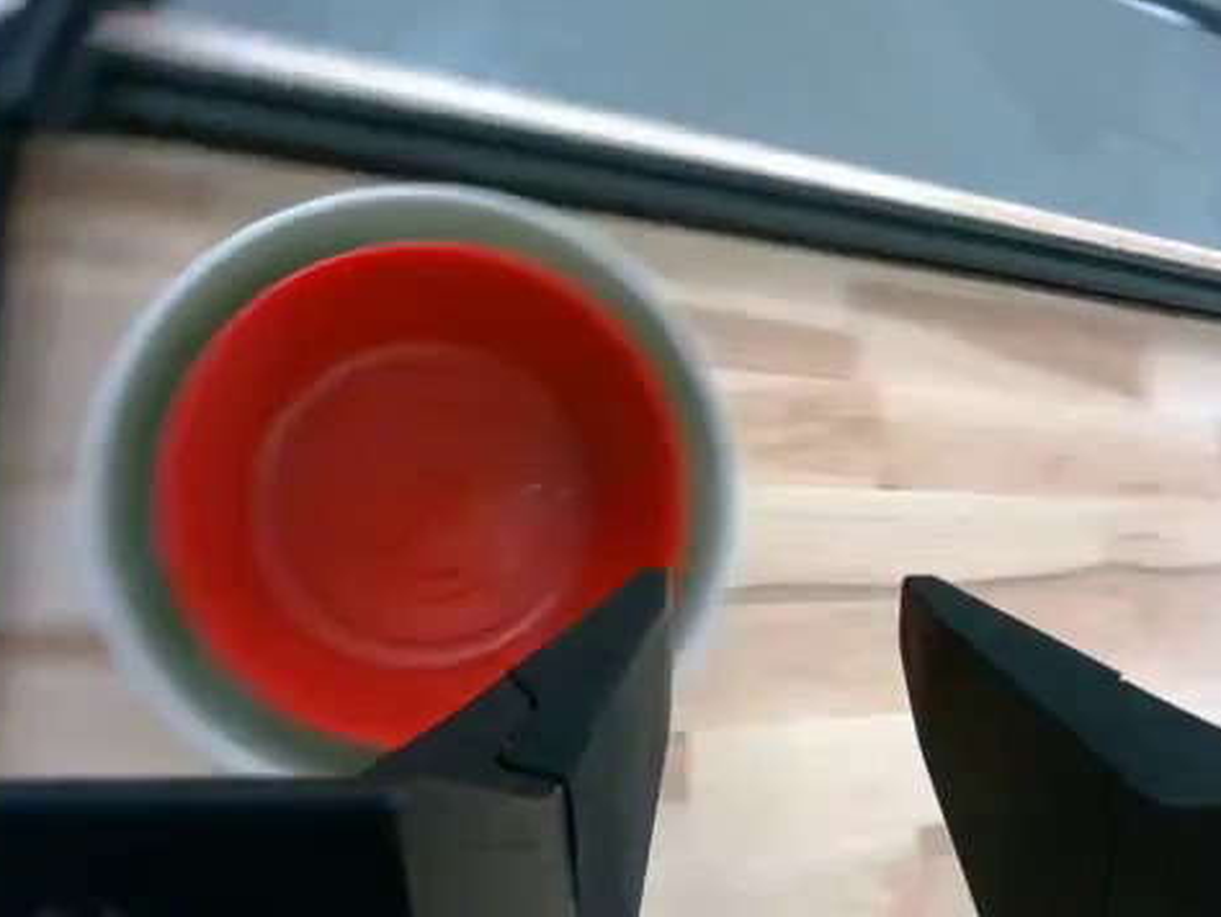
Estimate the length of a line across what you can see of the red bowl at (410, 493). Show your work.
Physical size: about 12.8 cm
Edges: (181, 620), (622, 324)
Size in the image = sqrt((622 - 181)^2 + (620 - 324)^2) = 531 px
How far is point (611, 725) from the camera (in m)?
0.071
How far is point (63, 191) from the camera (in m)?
0.243
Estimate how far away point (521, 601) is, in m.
0.258
